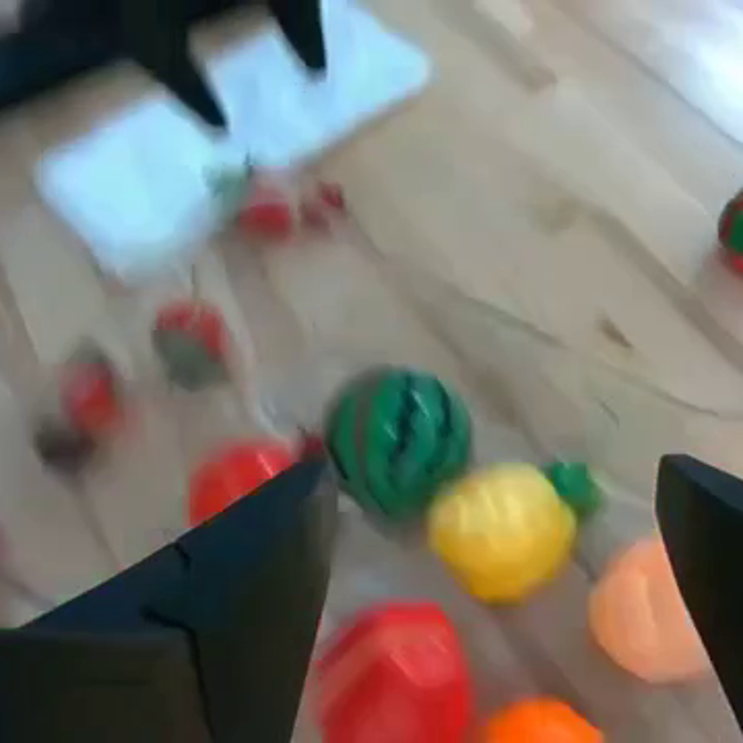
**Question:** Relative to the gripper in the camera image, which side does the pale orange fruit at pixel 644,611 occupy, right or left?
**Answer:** Right

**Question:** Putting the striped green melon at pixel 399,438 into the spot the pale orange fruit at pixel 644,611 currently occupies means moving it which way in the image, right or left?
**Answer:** Right

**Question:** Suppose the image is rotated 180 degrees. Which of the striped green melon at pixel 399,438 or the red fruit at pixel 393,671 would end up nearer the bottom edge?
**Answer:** The striped green melon

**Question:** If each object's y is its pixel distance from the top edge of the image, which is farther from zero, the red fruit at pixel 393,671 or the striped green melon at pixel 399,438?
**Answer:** The red fruit

